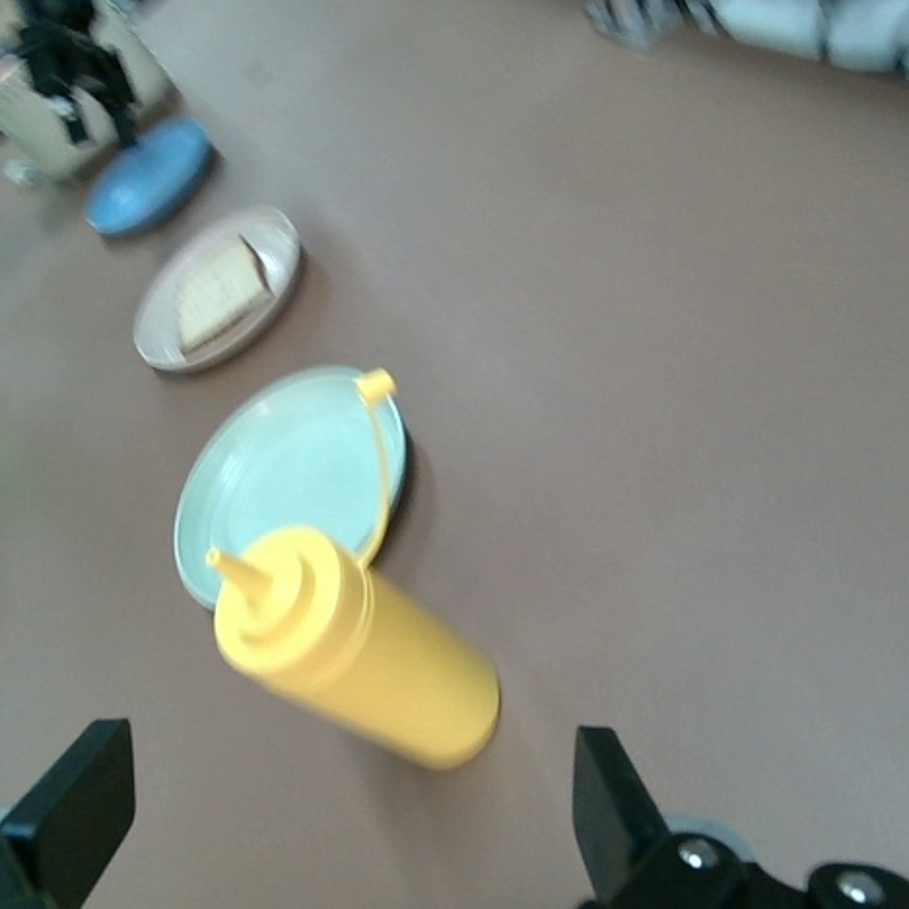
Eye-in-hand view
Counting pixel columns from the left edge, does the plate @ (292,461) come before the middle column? yes
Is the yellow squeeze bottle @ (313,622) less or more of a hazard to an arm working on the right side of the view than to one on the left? less
